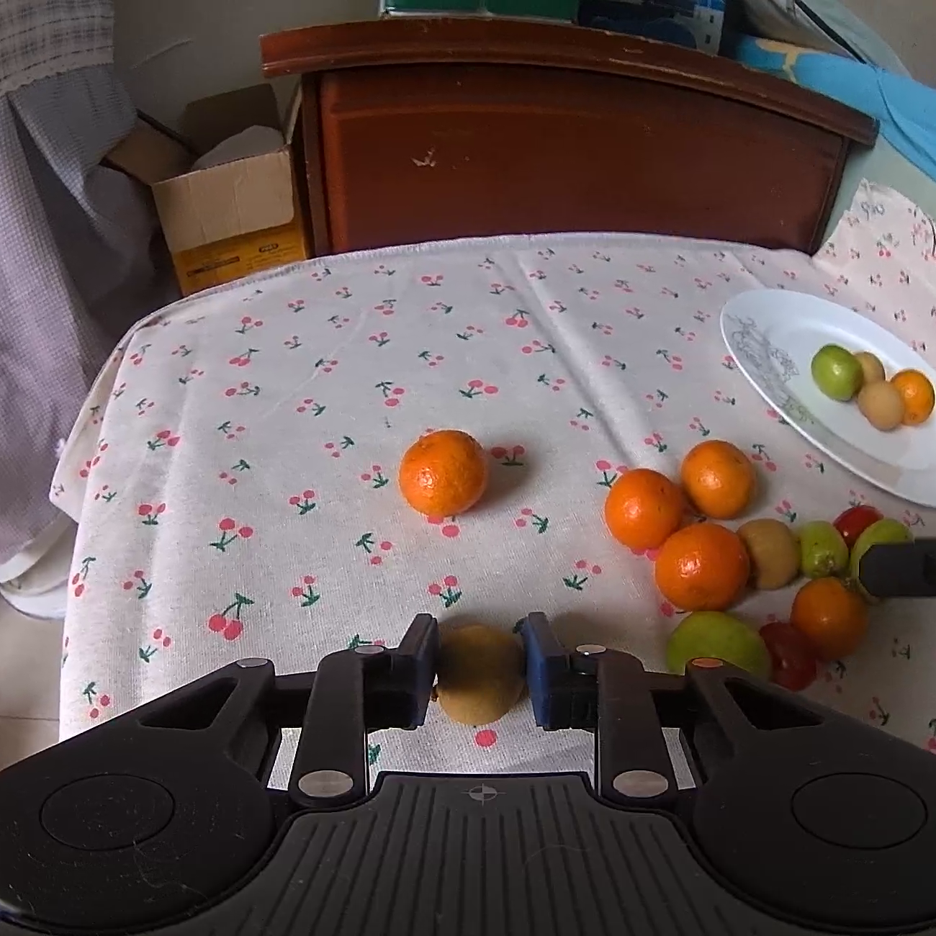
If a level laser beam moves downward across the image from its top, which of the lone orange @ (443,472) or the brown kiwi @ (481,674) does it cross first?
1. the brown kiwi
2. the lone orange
2
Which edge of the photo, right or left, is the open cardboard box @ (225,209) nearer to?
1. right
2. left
2
